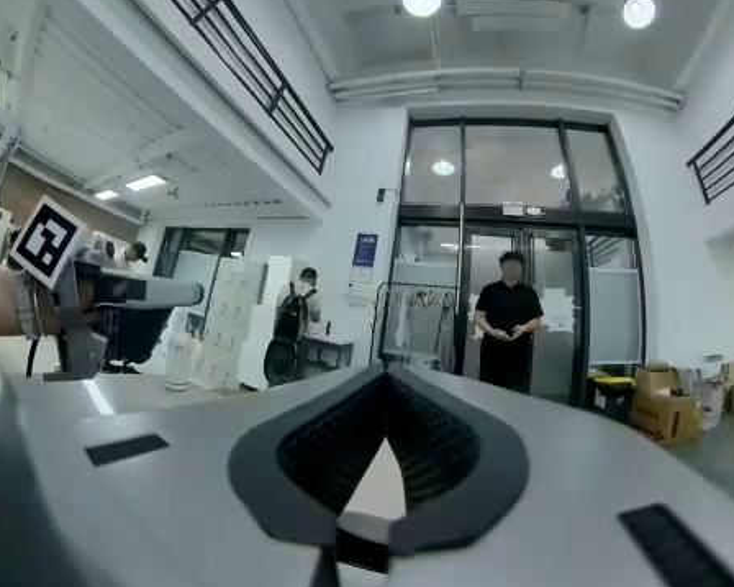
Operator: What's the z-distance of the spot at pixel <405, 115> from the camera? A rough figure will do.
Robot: Approx. 123 inches
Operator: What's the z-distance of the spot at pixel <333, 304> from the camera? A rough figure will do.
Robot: Approx. 121 inches
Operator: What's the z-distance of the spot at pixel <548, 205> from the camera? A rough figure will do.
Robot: Approx. 103 inches
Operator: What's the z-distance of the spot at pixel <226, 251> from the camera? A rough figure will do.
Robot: Approx. 167 inches
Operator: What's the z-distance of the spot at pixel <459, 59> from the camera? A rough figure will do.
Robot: Approx. 108 inches
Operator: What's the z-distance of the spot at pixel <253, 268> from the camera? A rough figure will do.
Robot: Approx. 122 inches
